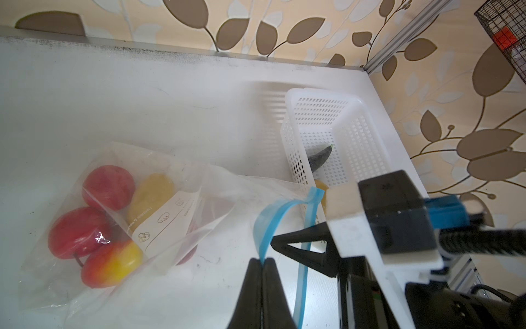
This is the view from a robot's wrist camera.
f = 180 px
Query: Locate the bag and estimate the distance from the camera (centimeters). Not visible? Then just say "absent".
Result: [71, 284], 24 centimetres
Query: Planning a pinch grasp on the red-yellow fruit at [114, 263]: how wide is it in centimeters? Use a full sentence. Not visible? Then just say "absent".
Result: The width of the red-yellow fruit at [114, 263] is 5 centimetres.
